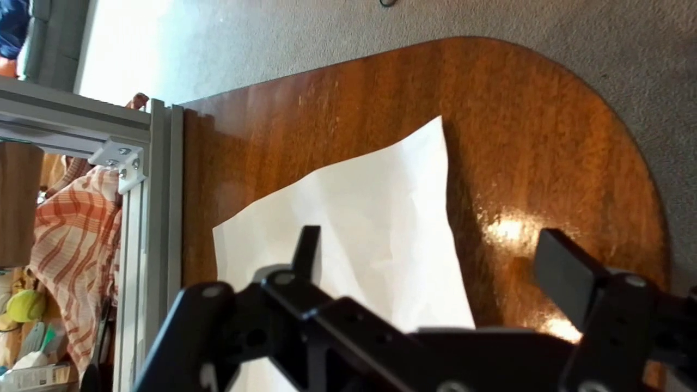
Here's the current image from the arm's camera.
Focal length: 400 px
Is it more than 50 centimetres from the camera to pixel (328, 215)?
no
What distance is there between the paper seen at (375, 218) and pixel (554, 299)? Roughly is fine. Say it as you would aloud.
fourteen centimetres
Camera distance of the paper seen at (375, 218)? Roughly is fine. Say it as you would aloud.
twenty-seven centimetres
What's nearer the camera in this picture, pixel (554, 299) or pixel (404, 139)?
pixel (554, 299)
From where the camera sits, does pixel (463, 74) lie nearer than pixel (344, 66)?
yes
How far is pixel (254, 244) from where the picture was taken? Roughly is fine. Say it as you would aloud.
thirty-six centimetres
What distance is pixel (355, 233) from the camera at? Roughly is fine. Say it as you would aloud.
twenty-eight centimetres
